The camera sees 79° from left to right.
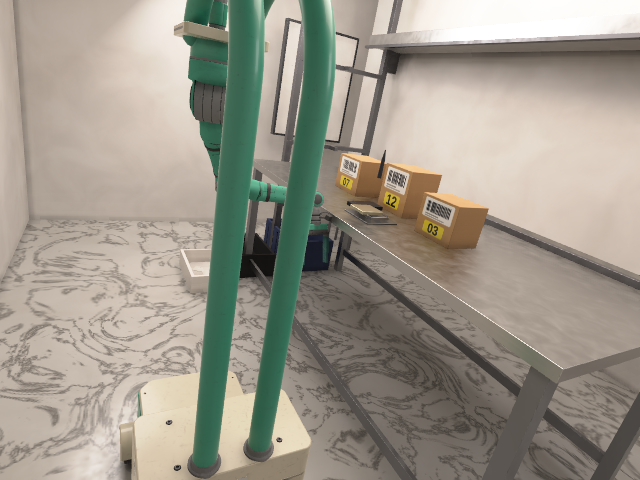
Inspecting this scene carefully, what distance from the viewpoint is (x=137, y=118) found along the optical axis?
3.203 meters

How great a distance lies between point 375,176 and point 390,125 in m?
1.399

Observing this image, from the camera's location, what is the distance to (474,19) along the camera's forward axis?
2558 mm

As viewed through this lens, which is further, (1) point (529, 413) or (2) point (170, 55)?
(2) point (170, 55)

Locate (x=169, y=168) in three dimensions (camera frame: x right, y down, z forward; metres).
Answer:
(-1.332, -0.633, 3.462)

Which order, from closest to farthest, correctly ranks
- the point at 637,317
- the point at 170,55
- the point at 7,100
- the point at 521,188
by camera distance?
the point at 637,317
the point at 521,188
the point at 7,100
the point at 170,55

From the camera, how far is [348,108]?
403.4 centimetres

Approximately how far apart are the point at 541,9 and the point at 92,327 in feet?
9.724

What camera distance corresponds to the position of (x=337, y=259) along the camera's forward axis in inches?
127.08

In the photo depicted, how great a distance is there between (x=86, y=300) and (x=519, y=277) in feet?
7.265

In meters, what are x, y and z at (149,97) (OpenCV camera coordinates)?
(-1.388, -1.160, 3.185)

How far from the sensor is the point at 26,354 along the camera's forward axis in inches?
69.34

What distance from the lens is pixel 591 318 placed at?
1127 mm

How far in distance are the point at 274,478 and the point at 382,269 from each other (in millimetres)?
2541

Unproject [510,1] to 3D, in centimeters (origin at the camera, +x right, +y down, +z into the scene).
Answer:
(113.6, -142.2, 233.2)

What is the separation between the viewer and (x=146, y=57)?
120.95 inches

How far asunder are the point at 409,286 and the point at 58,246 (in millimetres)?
2656

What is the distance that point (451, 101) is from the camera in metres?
2.732

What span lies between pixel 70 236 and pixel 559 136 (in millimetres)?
3334

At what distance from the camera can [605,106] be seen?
6.224 ft

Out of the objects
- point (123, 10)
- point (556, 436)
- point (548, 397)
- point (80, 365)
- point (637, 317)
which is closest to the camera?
point (548, 397)

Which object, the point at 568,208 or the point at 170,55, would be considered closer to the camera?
the point at 568,208

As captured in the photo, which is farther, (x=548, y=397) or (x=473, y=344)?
(x=473, y=344)
